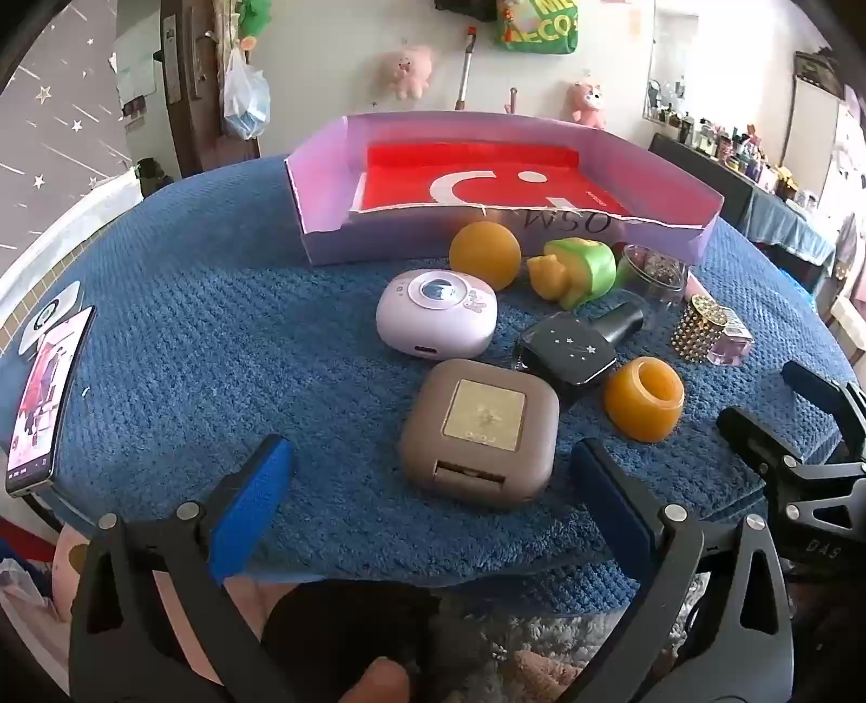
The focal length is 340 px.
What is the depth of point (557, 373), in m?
0.116
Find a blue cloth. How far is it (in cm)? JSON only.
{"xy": [217, 343], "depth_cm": 14.9}
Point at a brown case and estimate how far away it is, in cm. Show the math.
Pixel: (479, 430)
Endpoints: (409, 416), (555, 451)
Apparent size = √((555 − 409)² + (451 − 416)²) = 150 px
True size ≈ 4.7 cm
Depth = focal length × true size / apparent size = 340 × 4.7 / 150 = 10.7 cm
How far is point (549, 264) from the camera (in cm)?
15.3
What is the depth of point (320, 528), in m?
0.093
